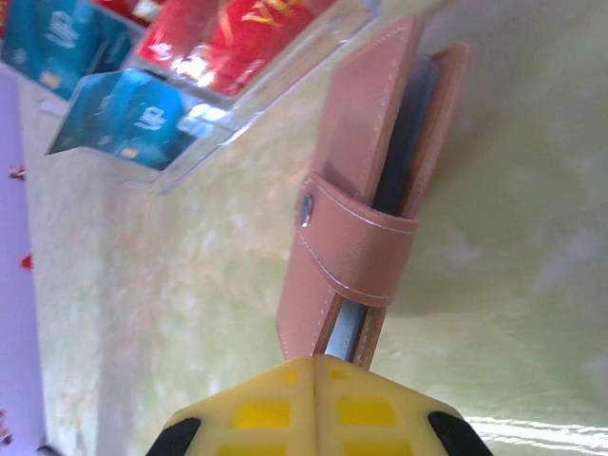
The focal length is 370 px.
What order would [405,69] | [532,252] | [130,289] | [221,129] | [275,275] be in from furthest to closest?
[130,289] → [221,129] → [275,275] → [532,252] → [405,69]

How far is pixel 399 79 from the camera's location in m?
0.089

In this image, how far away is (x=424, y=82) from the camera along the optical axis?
100 mm

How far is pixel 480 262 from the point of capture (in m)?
0.120

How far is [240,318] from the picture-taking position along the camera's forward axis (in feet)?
0.696

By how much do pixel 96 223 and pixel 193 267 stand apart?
200 mm

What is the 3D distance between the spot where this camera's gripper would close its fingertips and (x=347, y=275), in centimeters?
2.6

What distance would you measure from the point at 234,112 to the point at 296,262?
0.120 metres

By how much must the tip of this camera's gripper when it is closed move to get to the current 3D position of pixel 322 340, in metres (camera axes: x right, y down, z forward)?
(0.003, -0.006, 0.009)

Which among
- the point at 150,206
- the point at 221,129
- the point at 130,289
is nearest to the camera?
the point at 221,129

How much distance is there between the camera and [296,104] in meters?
0.176

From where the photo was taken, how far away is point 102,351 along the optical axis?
38.2cm

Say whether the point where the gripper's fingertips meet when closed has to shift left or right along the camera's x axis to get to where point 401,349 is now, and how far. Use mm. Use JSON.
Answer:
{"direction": "right", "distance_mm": 34}

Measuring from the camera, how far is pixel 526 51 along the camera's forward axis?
0.109 metres

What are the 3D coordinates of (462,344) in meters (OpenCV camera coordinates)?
(0.053, 0.039, 0.125)

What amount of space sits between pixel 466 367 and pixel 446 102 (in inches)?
3.42

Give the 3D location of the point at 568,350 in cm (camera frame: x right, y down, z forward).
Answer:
(7.5, 3.5, 10.4)

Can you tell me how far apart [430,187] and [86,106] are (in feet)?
0.588

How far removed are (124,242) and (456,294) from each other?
11.69 inches

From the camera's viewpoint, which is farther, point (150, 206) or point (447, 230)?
point (150, 206)

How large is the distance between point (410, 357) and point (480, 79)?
100mm

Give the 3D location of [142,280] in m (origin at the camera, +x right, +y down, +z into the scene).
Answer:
(-0.137, 0.043, 0.307)

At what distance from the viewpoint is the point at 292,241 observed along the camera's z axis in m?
0.181

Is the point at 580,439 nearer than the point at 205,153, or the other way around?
the point at 580,439

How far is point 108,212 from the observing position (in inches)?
14.02

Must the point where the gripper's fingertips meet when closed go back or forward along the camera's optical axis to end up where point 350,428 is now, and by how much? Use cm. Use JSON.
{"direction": "back", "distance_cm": 3.3}

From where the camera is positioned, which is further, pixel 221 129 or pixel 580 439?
pixel 221 129
